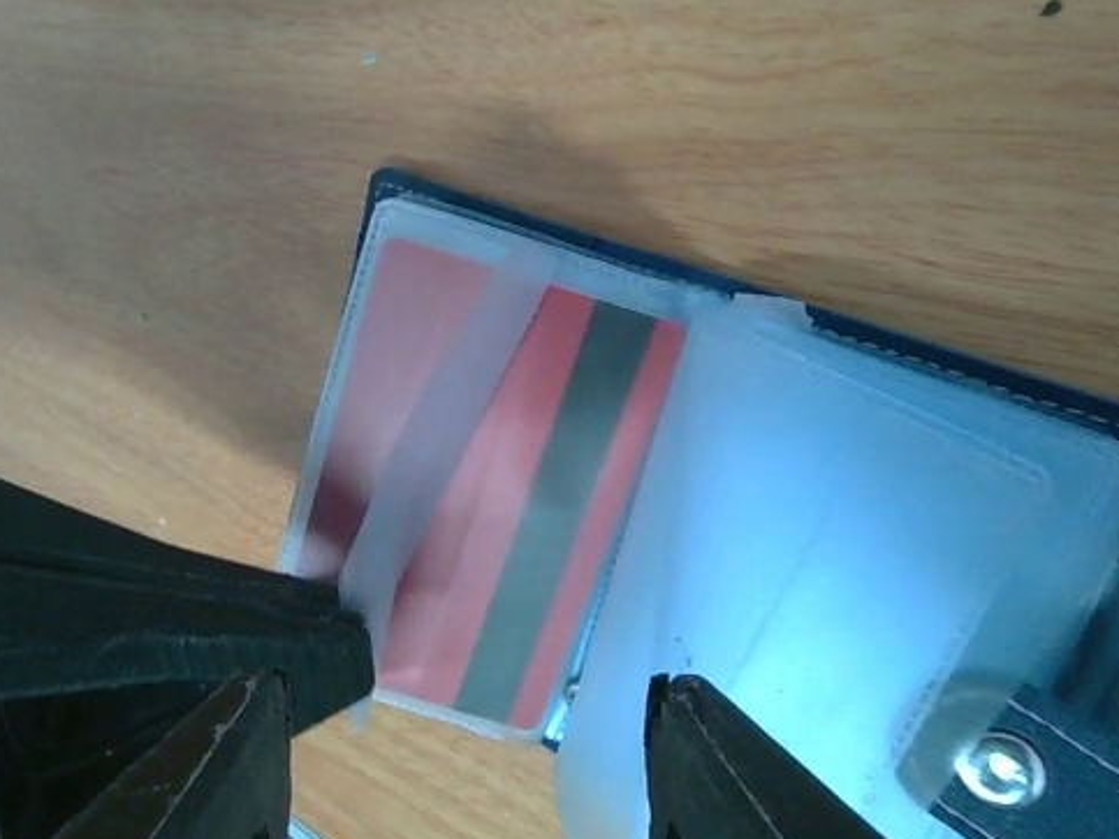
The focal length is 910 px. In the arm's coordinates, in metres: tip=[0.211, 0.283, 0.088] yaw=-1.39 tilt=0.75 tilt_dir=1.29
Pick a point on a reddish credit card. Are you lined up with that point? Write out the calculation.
Reddish credit card: at (496, 589)
Going straight down, the gripper lands at: (707, 583)
Gap right in the image ≈ -0.045 m
Gap up in the image ≈ -0.012 m
Image right, in the arm's axes = (cos(yaw), sin(yaw)) = (cos(-1.39), sin(-1.39)) = (0.180, -0.984)
Image up, in the arm's axes = (-sin(yaw), cos(yaw)) = (0.984, 0.180)
Move = gap right × image right + gap up × image up = -0.045 × (0.180, -0.984) + (-0.012) × (0.984, 0.180) = (-0.020, 0.042) m
New position = tip + move = (0.211, 0.283) + (-0.020, 0.042) = (0.191, 0.325) m
Distance to move = √((-0.020)² + 0.042²) = 0.047 m
Lined up (within 0.02 m)? 0.047 ≥ 0.02, so no
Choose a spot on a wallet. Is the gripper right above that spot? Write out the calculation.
Wallet: at (603, 464)
Going straight down, the gripper lands at: (707, 583)
Gap right in the image ≈ -0.026 m
Gap up in the image ≈ 0.013 m
Image right, in the arm's axes = (cos(yaw), sin(yaw)) = (cos(-1.39), sin(-1.39)) = (0.180, -0.984)
Image up, in the arm's axes = (-sin(yaw), cos(yaw)) = (0.984, 0.180)
Move = gap right × image right + gap up × image up = -0.026 × (0.180, -0.984) + 0.013 × (0.984, 0.180) = (0.008, 0.028) m
New position = tip + move = (0.211, 0.283) + (0.008, 0.028) = (0.219, 0.311) m
Distance to move = √(0.008² + 0.028²) = 0.029 m
Lined up (within 0.02 m)? 0.029 ≥ 0.02, so no
